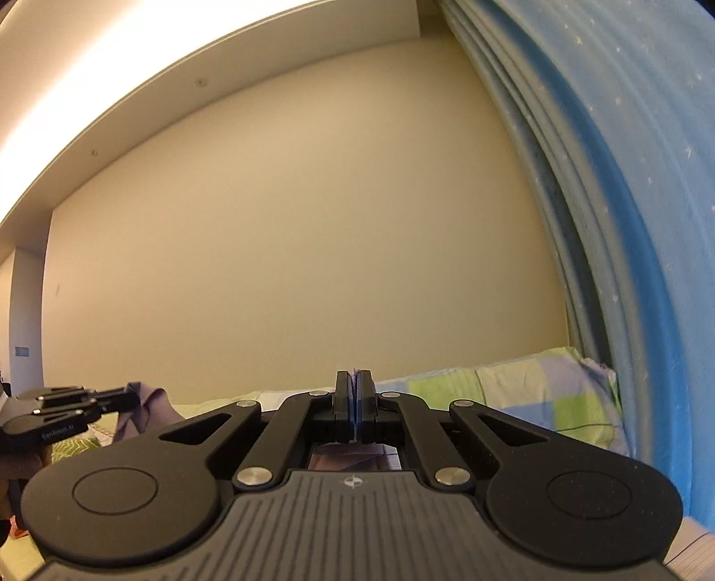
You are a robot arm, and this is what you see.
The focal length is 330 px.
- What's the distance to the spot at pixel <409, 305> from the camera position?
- From the lens, the spot at pixel <409, 305> is about 41.3 in away.
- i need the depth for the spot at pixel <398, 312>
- The estimated depth of the spot at pixel <398, 312> from the camera is 41.4 in.
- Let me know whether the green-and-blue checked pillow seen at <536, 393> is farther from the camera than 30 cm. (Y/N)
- Y
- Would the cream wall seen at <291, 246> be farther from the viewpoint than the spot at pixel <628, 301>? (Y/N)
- Y
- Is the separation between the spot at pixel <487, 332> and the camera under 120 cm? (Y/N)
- Y
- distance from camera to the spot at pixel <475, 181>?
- The z-distance from the camera to the spot at pixel <475, 181> is 41.3 in.
